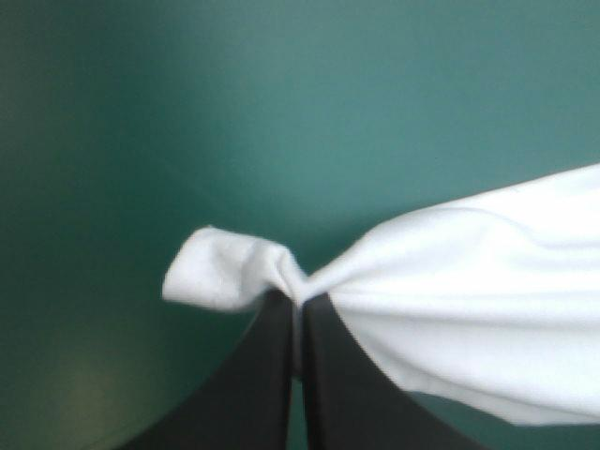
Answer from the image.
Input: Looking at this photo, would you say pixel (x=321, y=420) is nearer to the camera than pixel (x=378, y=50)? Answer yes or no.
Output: Yes
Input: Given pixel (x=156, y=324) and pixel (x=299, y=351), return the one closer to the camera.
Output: Pixel (x=299, y=351)
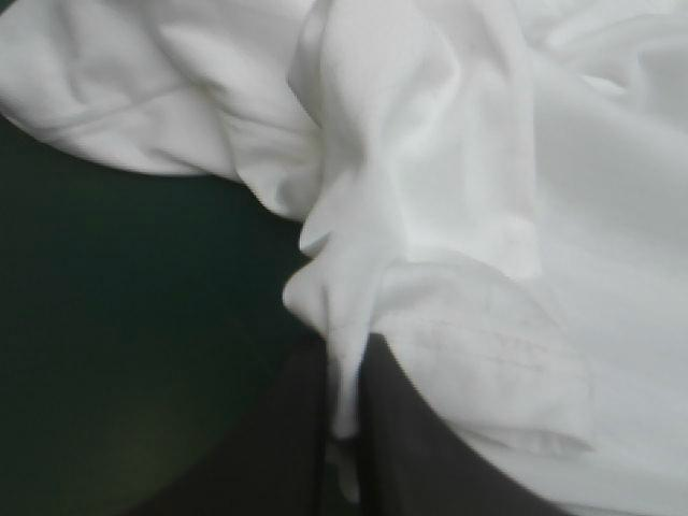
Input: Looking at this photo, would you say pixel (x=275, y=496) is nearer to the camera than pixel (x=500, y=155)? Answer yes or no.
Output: Yes
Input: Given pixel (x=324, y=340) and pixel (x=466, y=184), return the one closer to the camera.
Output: Pixel (x=324, y=340)
